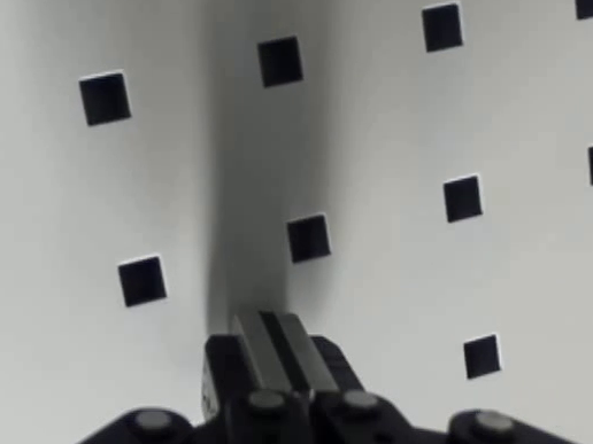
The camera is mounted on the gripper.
(1) Need depth of the point at (269, 5) from the camera. A rough figure will do.
Solution: 18 centimetres
(2) Say the depth of the point at (108, 87). A rough figure will do.
Solution: 17 centimetres
(3) how far away is the point at (371, 319) from the camera in this shot
A rough figure will do.
Solution: 20 centimetres
(4) What depth would a depth sensor at the camera report for the point at (124, 15)? A rough figure will do.
Solution: 17 centimetres
(5) depth from camera for the point at (309, 273)
A rough figure will do.
Solution: 20 centimetres
(6) For this image, determine the depth of the point at (1, 359). A rough figure will do.
Solution: 17 centimetres
